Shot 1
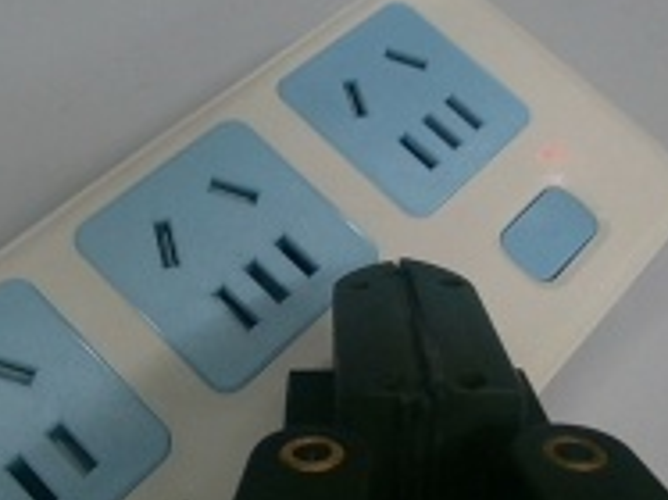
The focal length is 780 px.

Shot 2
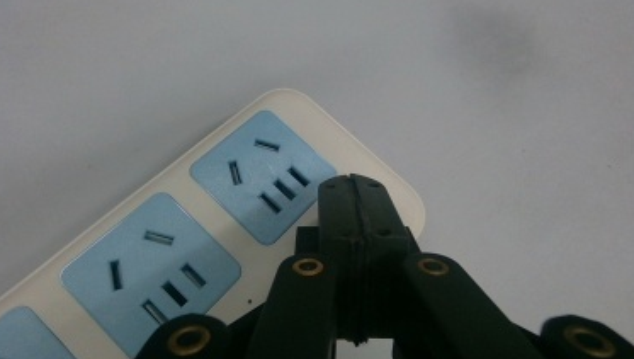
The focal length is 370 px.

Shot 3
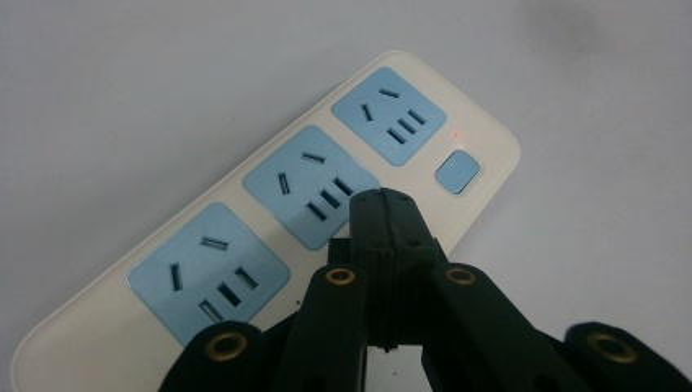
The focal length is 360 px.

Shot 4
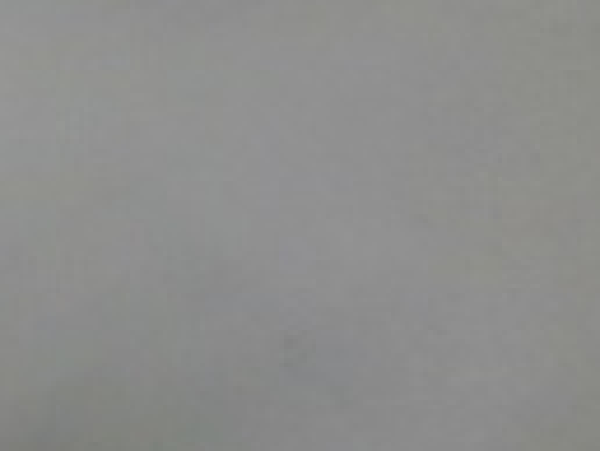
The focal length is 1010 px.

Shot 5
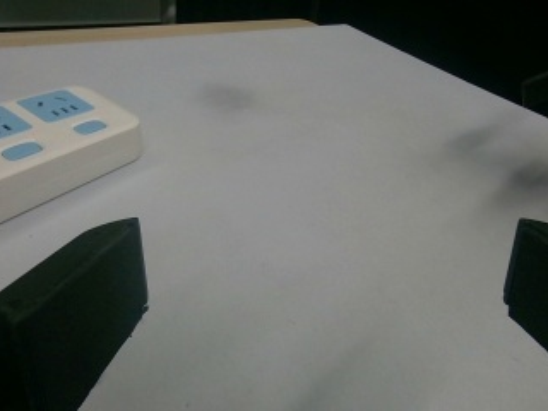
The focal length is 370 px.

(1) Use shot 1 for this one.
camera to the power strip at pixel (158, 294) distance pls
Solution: 4.4 in
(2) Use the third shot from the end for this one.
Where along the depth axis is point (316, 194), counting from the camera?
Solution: 4.6 in
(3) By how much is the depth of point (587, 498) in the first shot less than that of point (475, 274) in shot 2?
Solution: 3.2 in
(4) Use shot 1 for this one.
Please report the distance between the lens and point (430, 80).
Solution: 5.5 in
